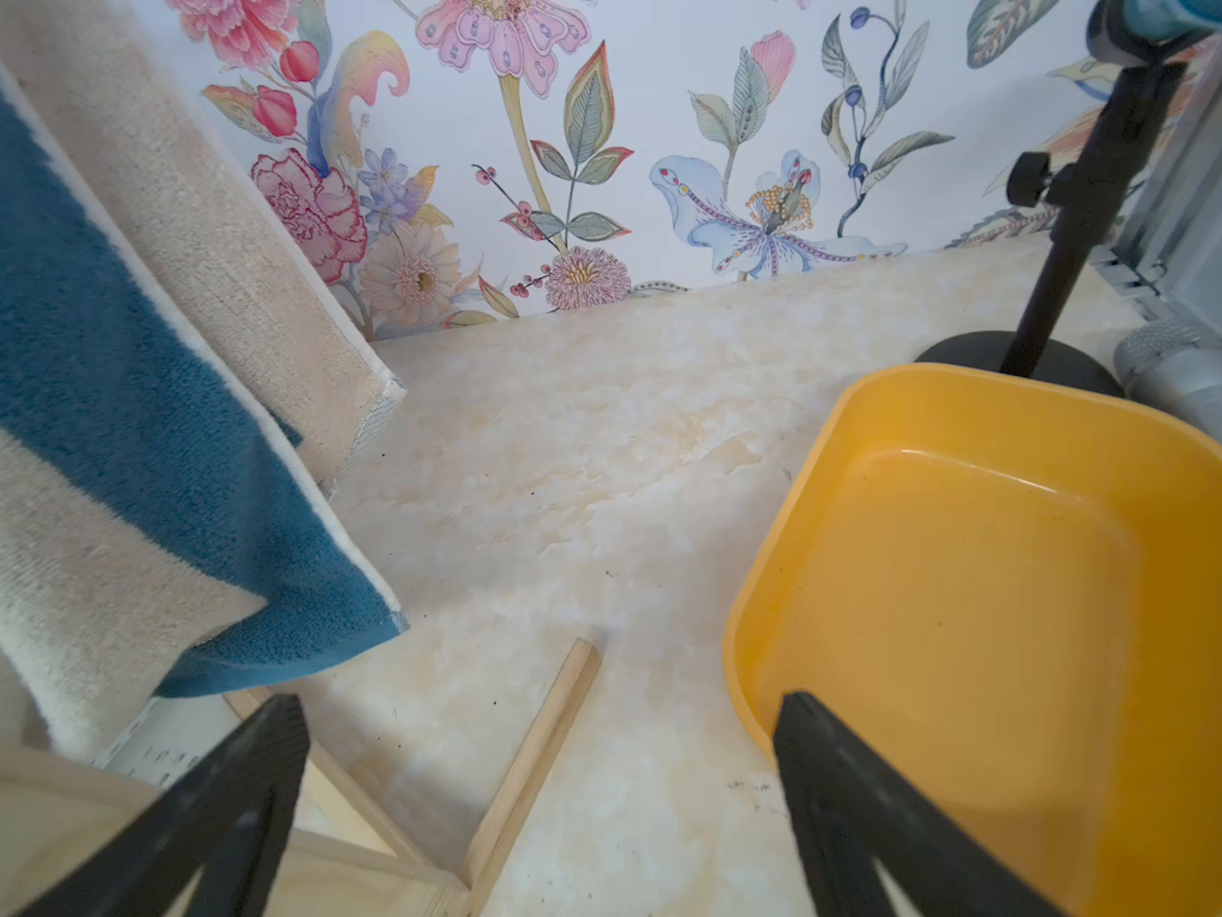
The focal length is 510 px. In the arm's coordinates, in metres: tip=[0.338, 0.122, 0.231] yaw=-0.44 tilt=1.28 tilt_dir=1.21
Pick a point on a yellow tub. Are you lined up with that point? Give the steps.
Yellow tub: at (997, 571)
Where the gripper would land if it went straight down: (668, 904)
Offset right in the picture ≈ 0.205 m
Offset up in the picture ≈ 0.126 m
Picture right, in the arm's axes = (cos(yaw), sin(yaw)) = (cos(-0.44), sin(-0.44)) = (0.905, -0.426)
Picture up, in the arm's axes = (-sin(yaw), cos(yaw)) = (0.426, 0.905)
Move = offset right × picture right + offset up × picture up = 0.205 × (0.905, -0.426) + 0.126 × (0.426, 0.905) = (0.239, 0.027) m
New position = tip + move = (0.338, 0.122) + (0.239, 0.027) = (0.577, 0.149) m
Length of the move = √(0.239² + 0.027²) = 0.241 m
Lined up (within 0.02 m)? 0.241 ≥ 0.02, so no
